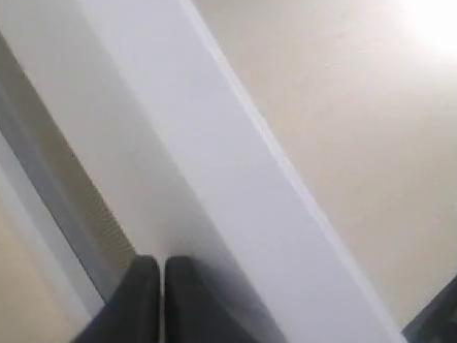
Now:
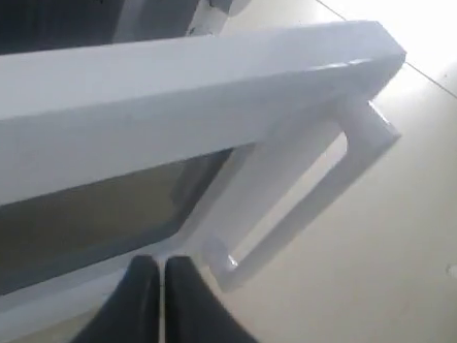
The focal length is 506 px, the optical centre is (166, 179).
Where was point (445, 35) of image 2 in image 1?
out of view
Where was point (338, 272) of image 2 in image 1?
[417, 104]
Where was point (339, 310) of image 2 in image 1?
[406, 133]
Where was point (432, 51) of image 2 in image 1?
out of view
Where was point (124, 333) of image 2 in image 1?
on the gripper
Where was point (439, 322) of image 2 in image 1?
out of view
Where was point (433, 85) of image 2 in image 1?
out of view
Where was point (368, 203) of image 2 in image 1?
out of view
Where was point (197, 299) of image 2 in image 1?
on the gripper
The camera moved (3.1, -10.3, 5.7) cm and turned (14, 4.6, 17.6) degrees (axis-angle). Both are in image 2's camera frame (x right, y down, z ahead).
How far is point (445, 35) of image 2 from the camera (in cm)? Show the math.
Same point in image 1: out of view, so can't triangulate
Depth ~ 83.0 cm
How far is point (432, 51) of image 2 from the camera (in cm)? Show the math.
Same point in image 1: out of view, so can't triangulate
Depth ~ 78.9 cm
